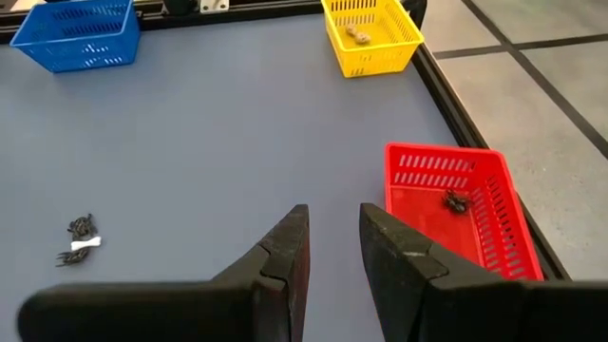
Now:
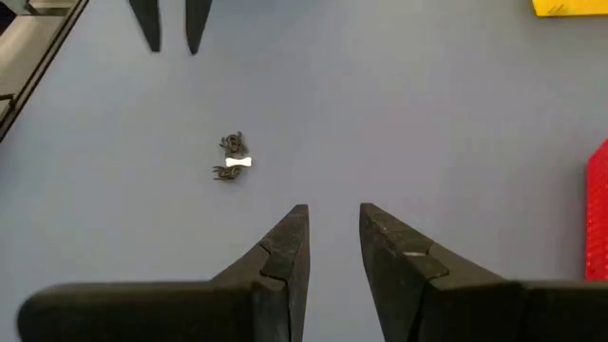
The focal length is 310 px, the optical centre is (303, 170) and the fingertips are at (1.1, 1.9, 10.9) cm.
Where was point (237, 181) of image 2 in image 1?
[84, 263]
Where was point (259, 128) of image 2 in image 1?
[110, 207]
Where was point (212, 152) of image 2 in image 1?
[58, 239]
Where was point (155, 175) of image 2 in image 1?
out of view
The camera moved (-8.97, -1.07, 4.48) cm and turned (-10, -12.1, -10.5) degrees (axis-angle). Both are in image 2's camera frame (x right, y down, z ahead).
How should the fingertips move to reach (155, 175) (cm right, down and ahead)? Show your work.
In image 1: out of view, so can't triangulate
Depth ≈ 31.4 cm
Right of the camera ≈ -15.2 cm
Down from the camera ≈ 0.5 cm
Offset = (right, down, depth) − fingertips = (-15.2, 0.5, 31.4) − (1.1, 1.9, 10.9) = (-16.3, -1.4, 20.5) cm
If I closed now, would that point be between the fingertips? no
